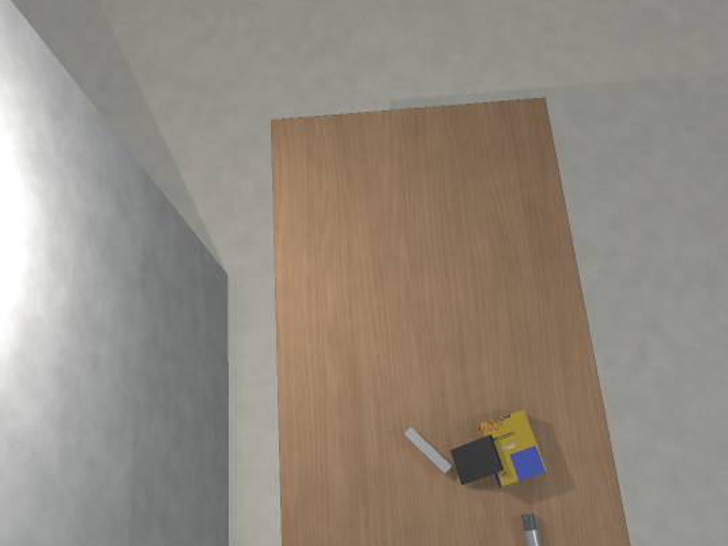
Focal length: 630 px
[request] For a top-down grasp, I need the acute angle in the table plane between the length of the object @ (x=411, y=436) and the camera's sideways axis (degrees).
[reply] 45
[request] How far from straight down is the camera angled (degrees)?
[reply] 22
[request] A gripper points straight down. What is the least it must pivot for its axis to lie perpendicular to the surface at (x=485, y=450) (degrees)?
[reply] 34
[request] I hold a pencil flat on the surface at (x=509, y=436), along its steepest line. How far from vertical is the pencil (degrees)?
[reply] 90
